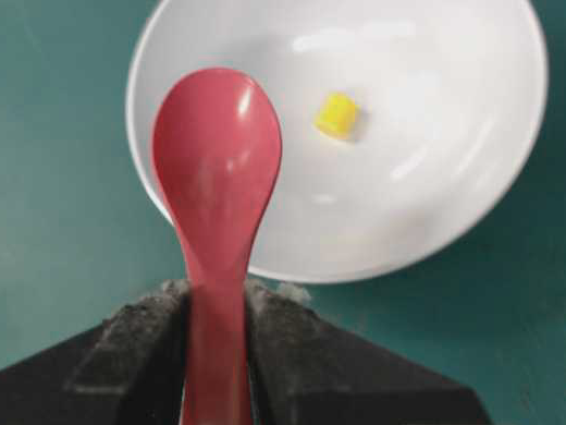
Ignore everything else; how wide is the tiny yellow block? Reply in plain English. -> A gripper closing on the tiny yellow block needs an opening of about 1.6 centimetres.
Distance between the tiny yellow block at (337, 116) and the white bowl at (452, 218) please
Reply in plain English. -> A string stretched from the tiny yellow block to the white bowl would measure 7.6 centimetres.
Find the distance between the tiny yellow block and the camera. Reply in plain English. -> In this image, the depth of the tiny yellow block is roughly 29.9 centimetres.
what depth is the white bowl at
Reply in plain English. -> From the viewpoint of this photo, the white bowl is 24.9 centimetres away.
